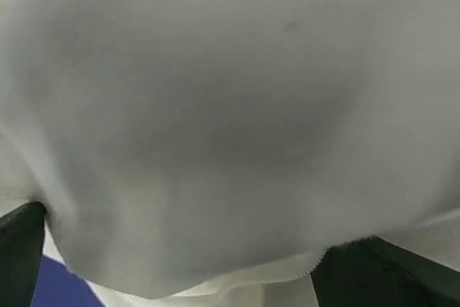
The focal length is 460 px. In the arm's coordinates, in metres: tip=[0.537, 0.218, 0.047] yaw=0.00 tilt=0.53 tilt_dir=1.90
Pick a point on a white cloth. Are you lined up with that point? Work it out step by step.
White cloth: pixel (239, 72)
Spot straight below the gripper: (170, 216)
Gap right in the picture ≈ 0.021 m
Gap up in the picture ≈ 0.050 m
Picture right, in the arm's axes = (cos(yaw), sin(yaw)) = (cos(0.00), sin(0.00)) = (1.000, 0.000)
Picture up, in the arm's axes = (-sin(yaw), cos(yaw)) = (0.000, 1.000)
Move = gap right · picture right + gap up · picture up = 0.021 · (1.000, 0.000) + 0.050 · (0.000, 1.000) = (0.021, 0.050) m
Goal = tip + move = (0.537, 0.218) + (0.021, 0.050) = (0.558, 0.268) m
Length of the move = √(0.021² + 0.050²) = 0.054 m
Lined up (within 0.02 m)? 0.054 ≥ 0.02, so no
